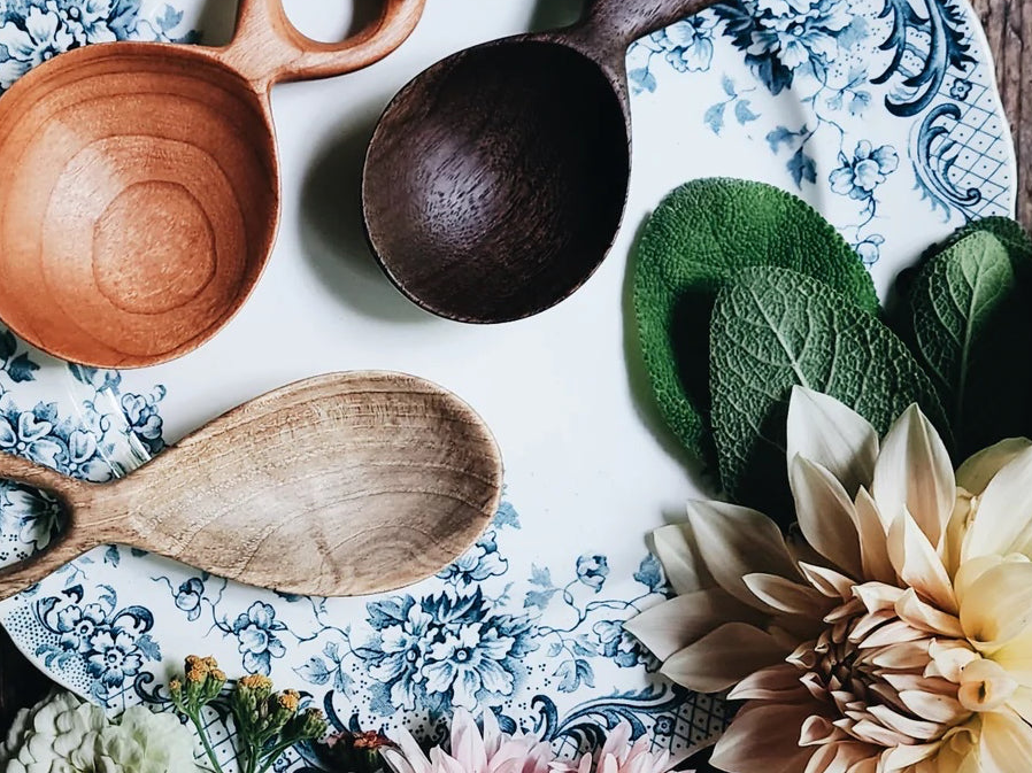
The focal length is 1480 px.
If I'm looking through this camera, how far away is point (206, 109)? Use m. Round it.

0.30

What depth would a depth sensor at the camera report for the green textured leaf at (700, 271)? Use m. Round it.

0.31

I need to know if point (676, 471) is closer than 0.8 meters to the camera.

yes

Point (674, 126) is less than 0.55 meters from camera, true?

yes

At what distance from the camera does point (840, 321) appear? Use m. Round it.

0.30

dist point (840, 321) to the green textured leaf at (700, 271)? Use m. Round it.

0.03

